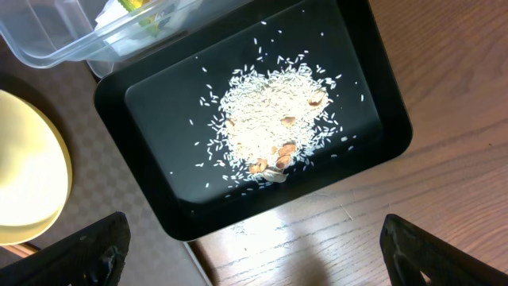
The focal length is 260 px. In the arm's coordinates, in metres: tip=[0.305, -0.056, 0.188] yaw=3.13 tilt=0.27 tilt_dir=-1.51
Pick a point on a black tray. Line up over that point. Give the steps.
Black tray: at (148, 94)
Going straight down, the gripper lands at: (256, 146)
Error right in the picture ~ -0.119 m
Error up in the picture ~ 0.056 m
Picture right, in the arm's axes = (cos(yaw), sin(yaw)) = (cos(3.13), sin(3.13)) = (-1.000, 0.012)
Picture up, in the arm's axes = (-sin(yaw), cos(yaw)) = (-0.012, -1.000)
Move = error right * picture right + error up * picture up = -0.119 * (-1.000, 0.012) + 0.056 * (-0.012, -1.000) = (0.118, -0.057) m
Target = tip + move = (0.305, -0.056) + (0.118, -0.057) = (0.423, -0.113) m
Length of the move = sqrt(0.118**2 + (-0.057)**2) = 0.131 m
Already lined up (within 0.02 m)? 0.131 >= 0.02, so no
